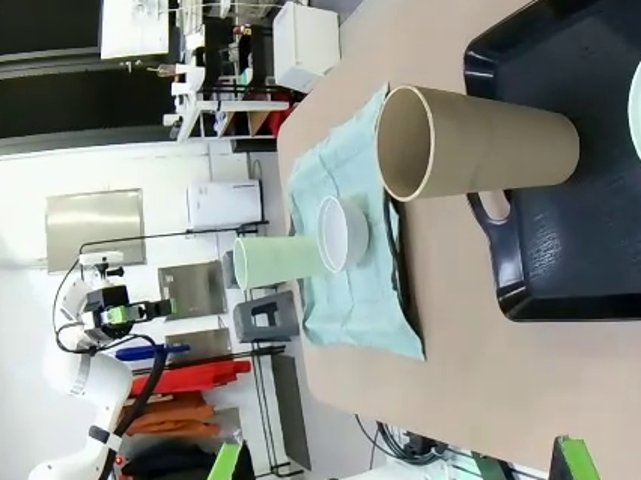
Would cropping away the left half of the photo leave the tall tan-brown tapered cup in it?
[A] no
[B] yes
[B]
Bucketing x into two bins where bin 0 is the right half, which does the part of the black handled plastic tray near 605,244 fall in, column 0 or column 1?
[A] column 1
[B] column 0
[B]
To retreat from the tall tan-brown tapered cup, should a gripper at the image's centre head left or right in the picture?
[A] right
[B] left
[B]
